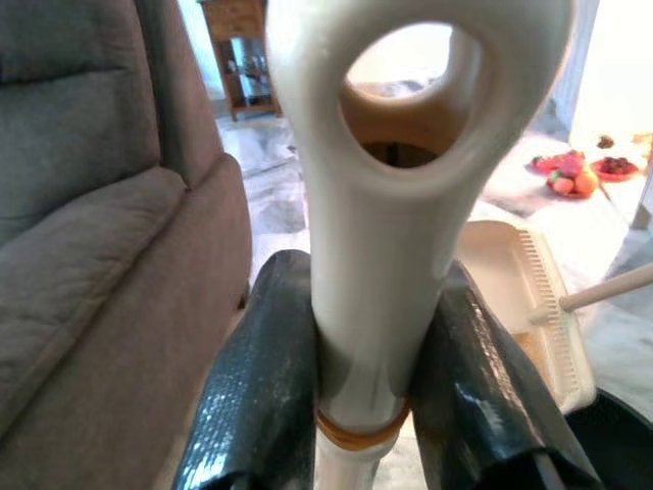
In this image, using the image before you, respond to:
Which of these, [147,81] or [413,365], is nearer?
[413,365]

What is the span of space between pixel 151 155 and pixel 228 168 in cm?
19.7

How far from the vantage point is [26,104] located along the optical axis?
76.6 cm

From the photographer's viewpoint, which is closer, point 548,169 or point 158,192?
point 158,192

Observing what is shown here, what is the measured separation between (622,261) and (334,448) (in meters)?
1.36

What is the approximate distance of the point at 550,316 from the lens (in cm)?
54.5

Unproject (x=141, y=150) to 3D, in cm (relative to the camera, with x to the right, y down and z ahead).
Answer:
(-35.9, -17.9, 78.7)

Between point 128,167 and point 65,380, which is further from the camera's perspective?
point 128,167

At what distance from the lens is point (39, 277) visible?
54.5 cm

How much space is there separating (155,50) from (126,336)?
0.54 m

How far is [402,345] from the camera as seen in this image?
68 mm

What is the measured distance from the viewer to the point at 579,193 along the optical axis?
145.3 cm

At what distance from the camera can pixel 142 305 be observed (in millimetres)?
661

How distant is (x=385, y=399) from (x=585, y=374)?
0.52 metres

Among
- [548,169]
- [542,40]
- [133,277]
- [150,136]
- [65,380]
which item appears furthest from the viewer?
[548,169]

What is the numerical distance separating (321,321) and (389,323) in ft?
0.04

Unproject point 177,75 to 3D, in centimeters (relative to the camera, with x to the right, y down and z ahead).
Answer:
(-30.5, -33.8, 82.4)

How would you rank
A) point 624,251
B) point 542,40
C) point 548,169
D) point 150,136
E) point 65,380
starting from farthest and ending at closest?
point 548,169
point 624,251
point 150,136
point 65,380
point 542,40

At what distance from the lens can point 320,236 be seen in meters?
0.06

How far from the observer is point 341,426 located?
0.09m

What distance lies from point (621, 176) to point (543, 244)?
46.30 inches

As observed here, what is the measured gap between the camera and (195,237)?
32.37 inches

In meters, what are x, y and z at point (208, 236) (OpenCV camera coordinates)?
(-0.254, -0.018, 0.867)
